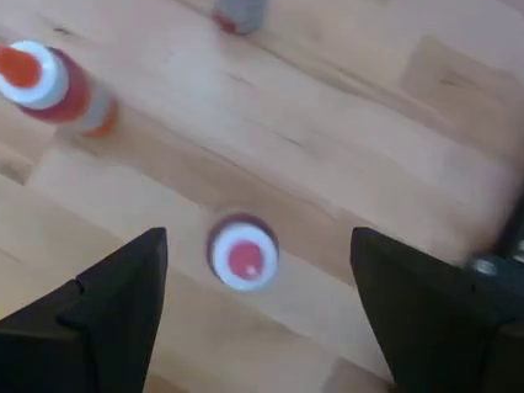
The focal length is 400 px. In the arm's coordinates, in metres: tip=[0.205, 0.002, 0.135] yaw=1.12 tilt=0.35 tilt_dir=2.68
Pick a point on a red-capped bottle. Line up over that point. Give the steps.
Red-capped bottle: pixel (244, 255)
Going straight down, the gripper lands at: (237, 198)
Error right in the picture ≈ -0.001 m
Error up in the picture ≈ -0.018 m
Picture right, in the arm's axes = (cos(yaw), sin(yaw)) = (cos(1.12), sin(1.12)) = (0.436, 0.900)
Picture up, in the arm's axes = (-sin(yaw), cos(yaw)) = (-0.900, 0.436)
Move = error right × picture right + error up × picture up = -0.001 × (0.436, 0.900) + (-0.018) × (-0.900, 0.436) = (0.016, -0.009) m
Target = tip + move = (0.205, 0.002) + (0.016, -0.009) = (0.221, -0.007) m
Length of the move = √(0.016² + (-0.009)²) = 0.018 m
Lined up to begin with (within 0.02 m)? 0.018 < 0.02, so yes
